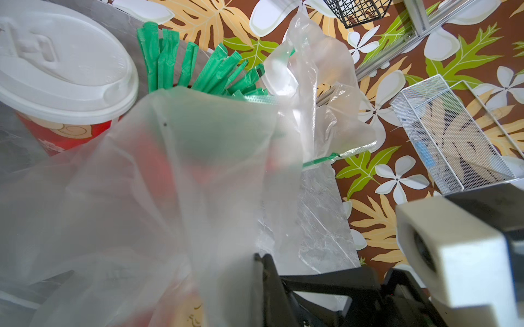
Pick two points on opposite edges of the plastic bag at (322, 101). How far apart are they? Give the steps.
Real span ≈ 17.7 cm
Edges: (287, 30), (350, 155)
Span in pixels = √((350 - 287)² + (155 - 30)²) = 140 px
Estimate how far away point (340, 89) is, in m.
0.275
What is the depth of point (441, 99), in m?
0.525
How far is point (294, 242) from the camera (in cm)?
45.2
